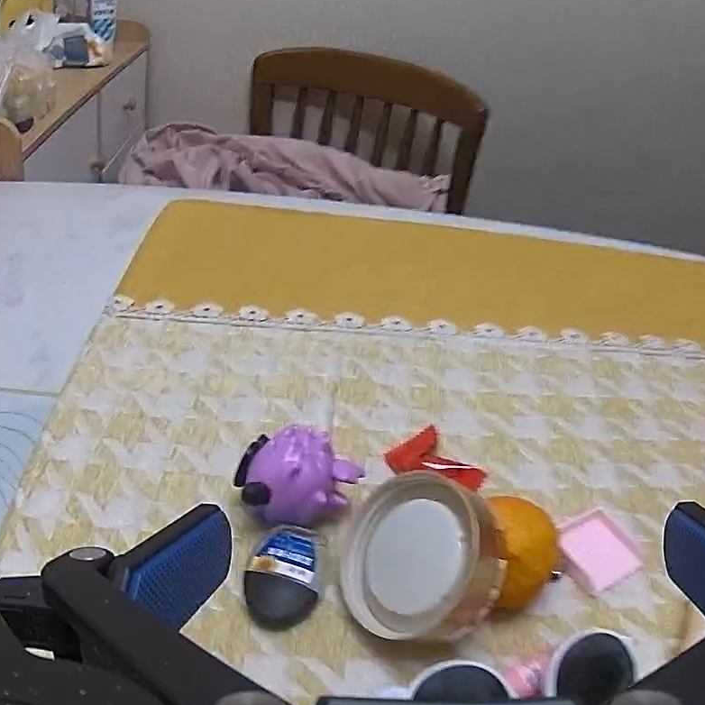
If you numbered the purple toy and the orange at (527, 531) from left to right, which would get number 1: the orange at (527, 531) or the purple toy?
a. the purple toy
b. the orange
a.

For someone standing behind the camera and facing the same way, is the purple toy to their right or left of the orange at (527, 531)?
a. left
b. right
a.

